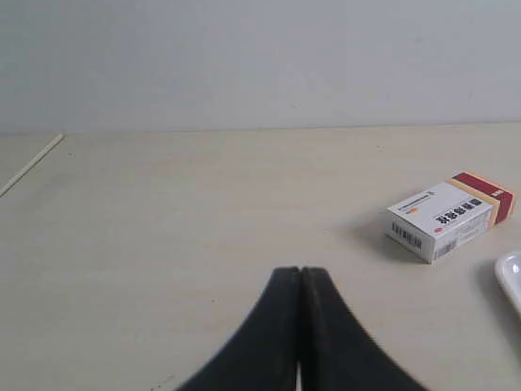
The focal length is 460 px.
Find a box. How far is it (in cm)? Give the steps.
Position in the image: (451, 219)
Endpoints: (433, 185), (466, 241)
Span in pixels = √((466 − 433)² + (241 − 185)²) = 65 px
Physical span ≈ 6.4 cm
Depth = focal length × physical span / span in pixels = 460 × 6.4 / 65 = 45.3 cm
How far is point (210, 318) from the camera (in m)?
0.372
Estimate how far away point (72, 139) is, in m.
0.696
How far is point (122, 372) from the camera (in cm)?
33.3
